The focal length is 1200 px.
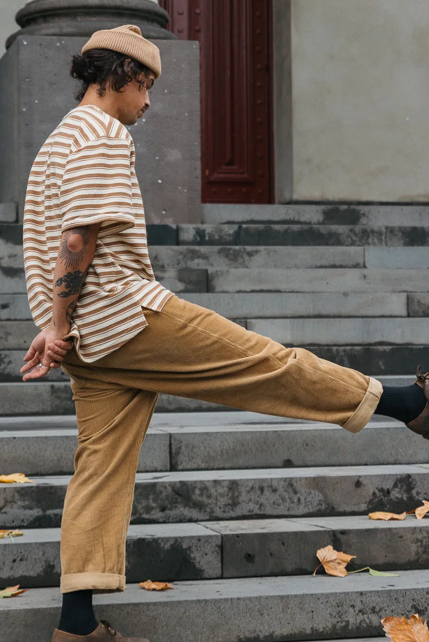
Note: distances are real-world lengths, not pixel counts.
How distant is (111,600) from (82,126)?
1.49 m

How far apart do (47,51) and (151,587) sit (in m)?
4.73

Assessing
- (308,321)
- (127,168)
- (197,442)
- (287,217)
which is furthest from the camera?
(287,217)

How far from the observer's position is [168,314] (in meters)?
3.30

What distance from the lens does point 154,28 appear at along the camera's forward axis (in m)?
7.98

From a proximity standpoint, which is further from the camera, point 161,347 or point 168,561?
point 168,561

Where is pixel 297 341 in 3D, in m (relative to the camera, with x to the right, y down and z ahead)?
(0.44, 0.11, 6.33)

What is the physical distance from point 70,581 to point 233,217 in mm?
5013

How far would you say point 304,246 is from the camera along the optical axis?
7.47 metres

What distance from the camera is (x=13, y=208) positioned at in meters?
7.73

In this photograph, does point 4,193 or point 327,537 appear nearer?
point 327,537

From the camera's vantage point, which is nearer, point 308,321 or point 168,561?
point 168,561

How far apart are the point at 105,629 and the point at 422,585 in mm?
1137

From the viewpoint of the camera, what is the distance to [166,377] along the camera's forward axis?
11.0 feet

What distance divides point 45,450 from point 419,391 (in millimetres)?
1633

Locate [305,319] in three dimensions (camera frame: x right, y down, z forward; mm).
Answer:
(483, -7, 6369)

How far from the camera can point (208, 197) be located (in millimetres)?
11044

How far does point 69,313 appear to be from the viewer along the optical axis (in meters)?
3.27

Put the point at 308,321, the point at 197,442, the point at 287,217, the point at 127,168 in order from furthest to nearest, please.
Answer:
the point at 287,217 → the point at 308,321 → the point at 197,442 → the point at 127,168

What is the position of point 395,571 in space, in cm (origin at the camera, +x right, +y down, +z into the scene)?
(64, 89, 426)

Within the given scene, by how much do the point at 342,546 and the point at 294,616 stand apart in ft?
1.46

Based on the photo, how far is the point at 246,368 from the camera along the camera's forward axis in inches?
132

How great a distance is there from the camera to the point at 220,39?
11.0 metres
